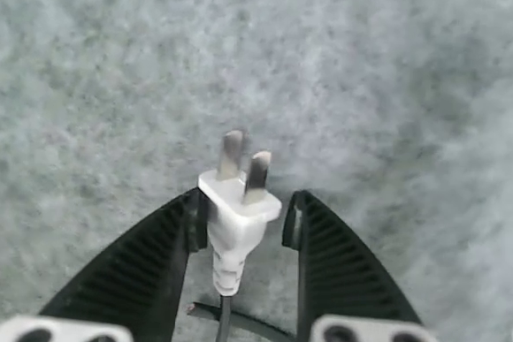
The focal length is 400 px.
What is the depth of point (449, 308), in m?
0.149
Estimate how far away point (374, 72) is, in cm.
11.1
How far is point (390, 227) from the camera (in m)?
0.133
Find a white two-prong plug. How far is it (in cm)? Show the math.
Position in the image: (242, 210)
Opposite edges: (208, 217), (280, 205)
Apparent size = sqrt((280 - 208)^2 + (217 - 205)^2) = 73 px
Actual size ≈ 2.1 cm
Distance = focal length * actual size / apparent size = 400 * 2.1 / 73 = 11.5 cm
